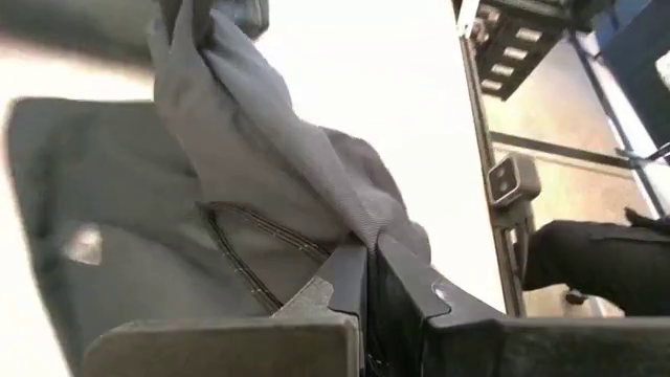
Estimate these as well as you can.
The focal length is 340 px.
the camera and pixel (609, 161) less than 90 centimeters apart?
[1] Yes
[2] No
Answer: [2] No
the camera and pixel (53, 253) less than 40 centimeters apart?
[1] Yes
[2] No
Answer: [1] Yes
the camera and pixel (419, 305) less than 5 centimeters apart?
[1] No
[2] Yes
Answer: [1] No
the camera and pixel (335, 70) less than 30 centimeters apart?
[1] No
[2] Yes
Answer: [1] No
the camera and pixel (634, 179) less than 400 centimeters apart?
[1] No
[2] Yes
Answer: [2] Yes
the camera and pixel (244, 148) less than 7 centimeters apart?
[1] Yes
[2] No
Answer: [2] No
